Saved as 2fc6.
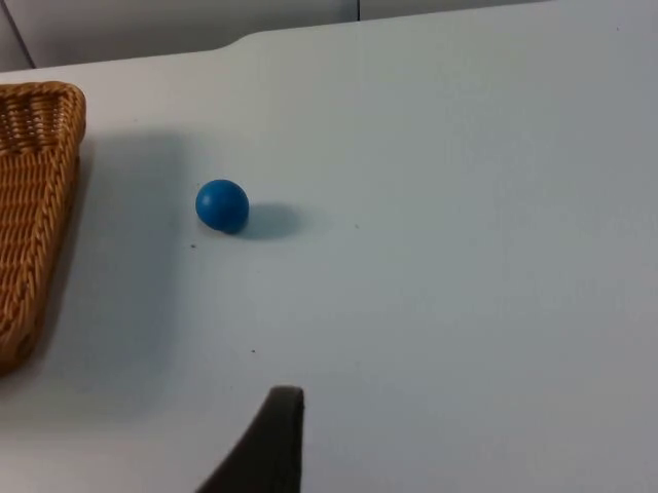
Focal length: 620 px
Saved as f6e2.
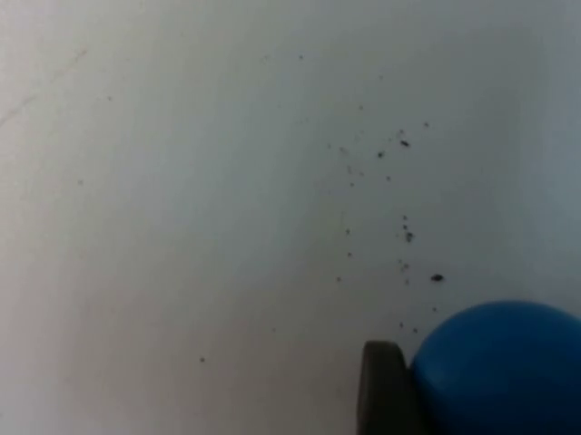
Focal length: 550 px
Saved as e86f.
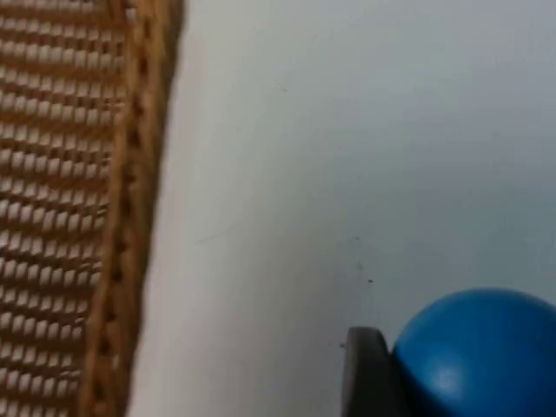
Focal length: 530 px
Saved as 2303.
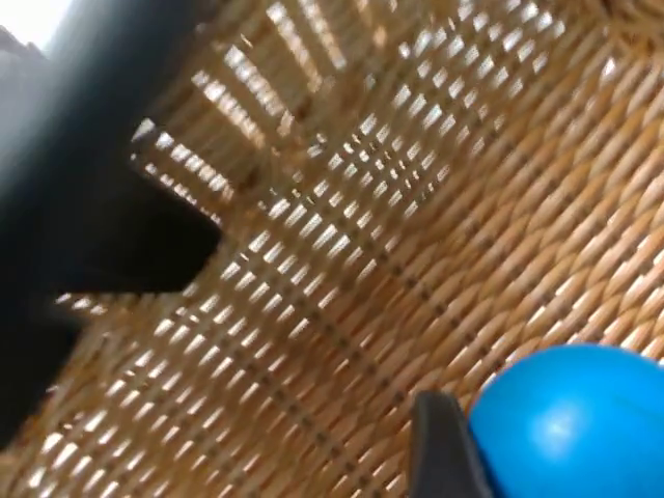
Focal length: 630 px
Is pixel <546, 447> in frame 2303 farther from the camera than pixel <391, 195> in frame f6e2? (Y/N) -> N
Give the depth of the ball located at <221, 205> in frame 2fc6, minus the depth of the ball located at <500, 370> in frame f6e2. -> 39.1 centimeters
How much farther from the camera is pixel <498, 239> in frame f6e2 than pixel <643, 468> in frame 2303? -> 3.0 centimeters
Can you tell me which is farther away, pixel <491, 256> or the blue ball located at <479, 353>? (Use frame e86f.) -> pixel <491, 256>
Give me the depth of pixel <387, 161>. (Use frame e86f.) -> about 38.7 centimeters
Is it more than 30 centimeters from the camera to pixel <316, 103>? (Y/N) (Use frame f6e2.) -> N
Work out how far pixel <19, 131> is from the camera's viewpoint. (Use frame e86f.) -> about 38.0 centimeters
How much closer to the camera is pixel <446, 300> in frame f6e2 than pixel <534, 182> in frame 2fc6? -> 41.3 centimeters
